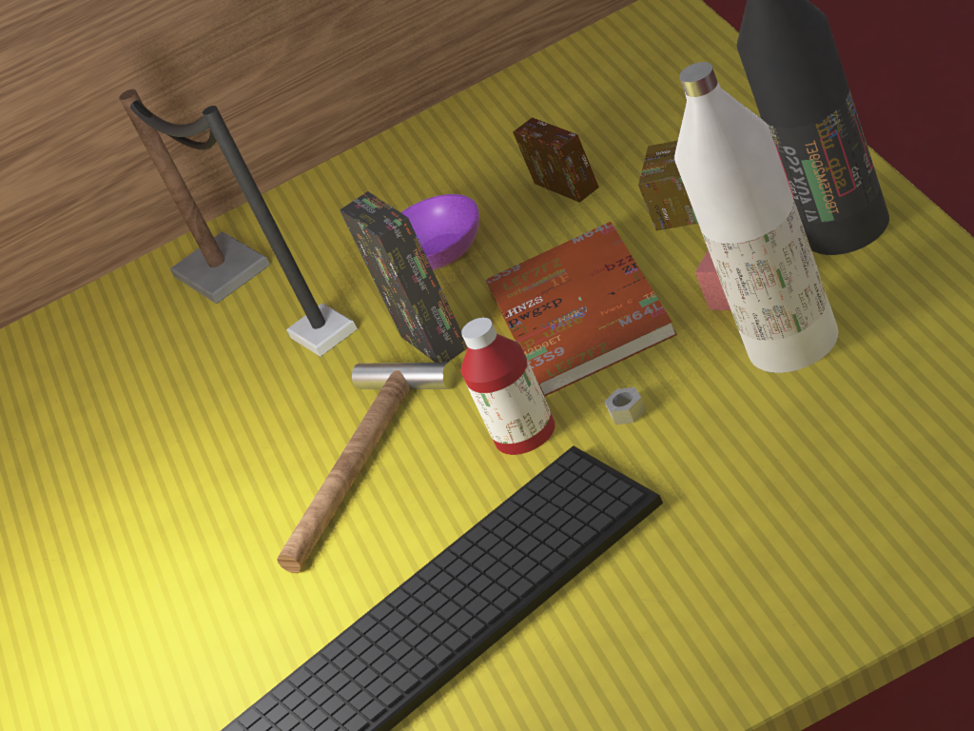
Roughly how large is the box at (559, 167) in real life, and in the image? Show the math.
True size ≈ 9.4 cm
Edge pixels: (539, 120), (573, 199)
Size in the image = √((573 - 539)² + (199 - 120)²) = 86 px
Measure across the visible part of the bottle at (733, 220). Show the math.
True size ≈ 8.7 cm
Edge pixels: (702, 232), (793, 200)
Size in the image = √((793 - 702)² + (232 - 200)²) = 96 px
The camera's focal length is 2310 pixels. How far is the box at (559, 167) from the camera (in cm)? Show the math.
Distance = focal length · true size / size in the image = 2310 · 9.4 / 86 = 252.5 cm
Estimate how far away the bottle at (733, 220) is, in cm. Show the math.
Distance = focal length · true size / size in the image = 2310 · 8.7 / 96 = 209.3 cm
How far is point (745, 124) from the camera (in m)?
2.021
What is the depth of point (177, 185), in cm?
258.1
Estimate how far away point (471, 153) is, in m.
2.668
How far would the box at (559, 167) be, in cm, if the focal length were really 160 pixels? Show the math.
Distance = focal length · true size / size in the image = 160 · 9.4 / 86 = 17.5 cm
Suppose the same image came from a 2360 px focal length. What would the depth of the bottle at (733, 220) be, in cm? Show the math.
Distance = focal length · true size / size in the image = 2360 · 8.7 / 96 = 213.9 cm
